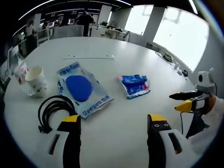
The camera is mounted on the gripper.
Which of the spot at <137, 111> and the spot at <130, 31> is the camera farther from? the spot at <130, 31>
Need depth of the white power strip @ <89, 56> from the camera. 37.4 cm
The spot at <137, 56> — depth? 58.2 cm
For the white table @ <115, 105> and the spot at <130, 135>, whose distance to the camera is larger? the white table @ <115, 105>
What is the true 3D distance from the white table @ <115, 105> to the spot at <124, 32>? 442.5 cm
Is the spot at <104, 61> nearer than 20 cm to the camera or not? Reply YES or NO. NO
